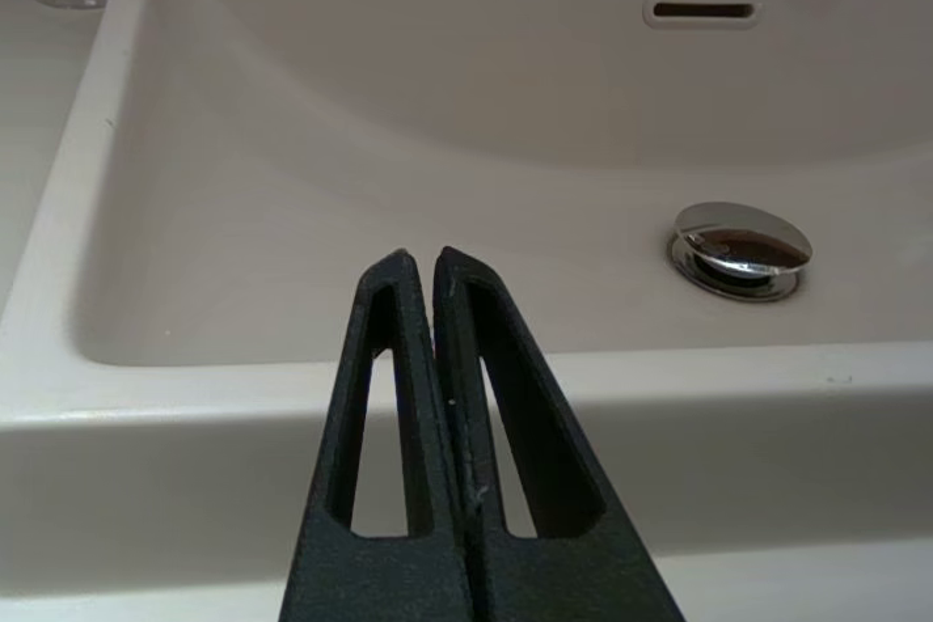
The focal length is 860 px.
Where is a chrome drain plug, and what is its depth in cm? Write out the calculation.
Pixel: (742, 252)
Edge pixels: (675, 229), (799, 274)
Apparent size = √((799 - 675)² + (274 - 229)²) = 132 px
Physical size ≈ 6.0 cm
Depth = focal length × physical size / apparent size = 860 × 6.0 / 132 = 39.1 cm
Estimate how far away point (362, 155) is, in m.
0.45
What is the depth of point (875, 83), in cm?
47.8
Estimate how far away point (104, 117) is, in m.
0.24
